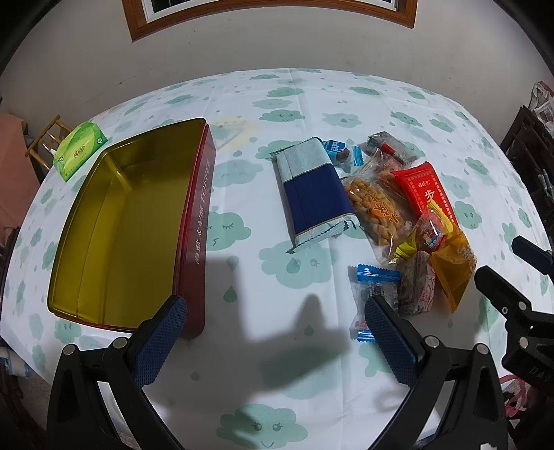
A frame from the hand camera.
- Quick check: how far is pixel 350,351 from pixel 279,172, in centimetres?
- 18.0 cm
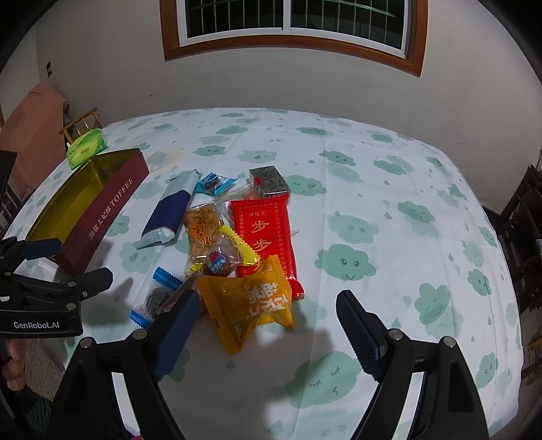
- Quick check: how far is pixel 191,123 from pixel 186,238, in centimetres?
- 39.0 cm
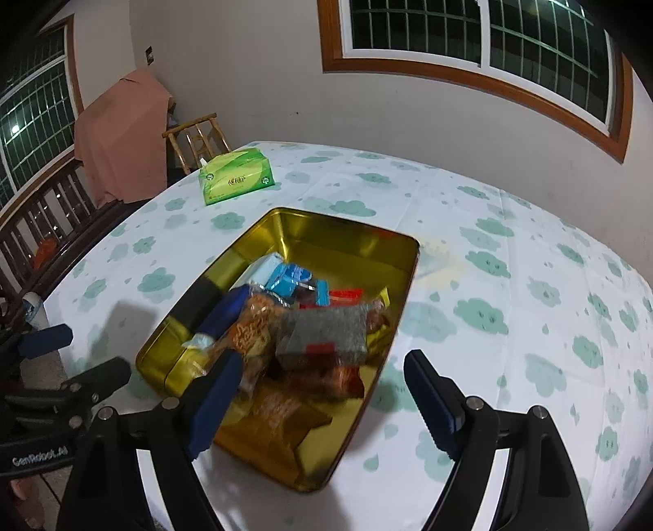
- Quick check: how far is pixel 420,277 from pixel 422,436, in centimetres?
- 16.6 cm
